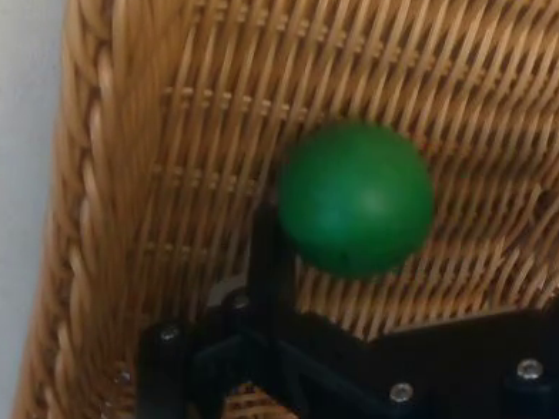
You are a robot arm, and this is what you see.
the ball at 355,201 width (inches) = 1.7
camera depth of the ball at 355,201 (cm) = 22.5
